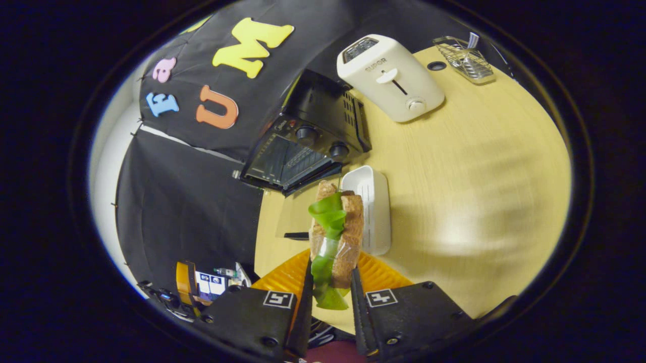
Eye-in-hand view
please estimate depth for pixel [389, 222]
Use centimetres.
22.7
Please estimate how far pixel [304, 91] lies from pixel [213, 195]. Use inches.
47.8
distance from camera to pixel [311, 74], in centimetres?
29.1
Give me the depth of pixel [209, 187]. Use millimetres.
1066
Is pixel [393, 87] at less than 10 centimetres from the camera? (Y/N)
N
